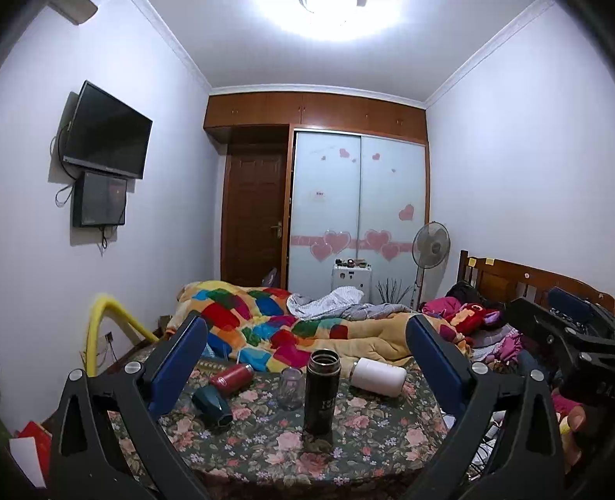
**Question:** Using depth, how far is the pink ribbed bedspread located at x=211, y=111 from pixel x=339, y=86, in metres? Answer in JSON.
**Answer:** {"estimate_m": null}

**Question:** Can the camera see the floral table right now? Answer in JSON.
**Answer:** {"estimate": true}

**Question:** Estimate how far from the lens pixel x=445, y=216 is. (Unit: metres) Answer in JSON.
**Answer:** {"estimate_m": 2.09}

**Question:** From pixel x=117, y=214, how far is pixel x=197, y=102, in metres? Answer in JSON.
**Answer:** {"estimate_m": 1.67}

